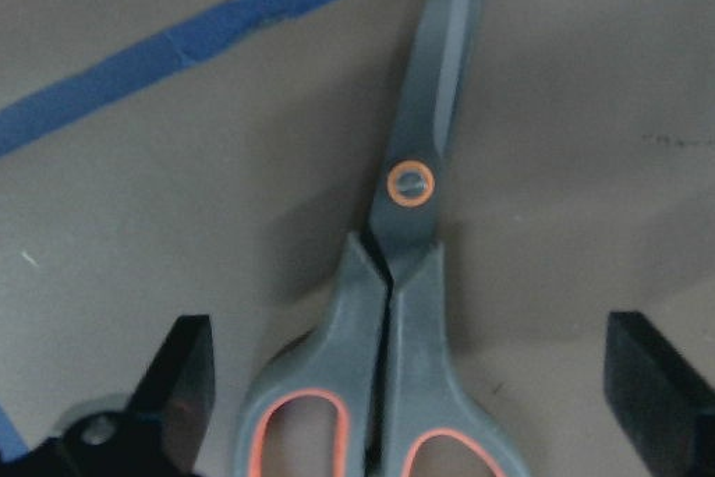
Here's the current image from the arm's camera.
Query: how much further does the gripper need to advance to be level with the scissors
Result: 0.007 m
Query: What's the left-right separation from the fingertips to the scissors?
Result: 0.007 m left
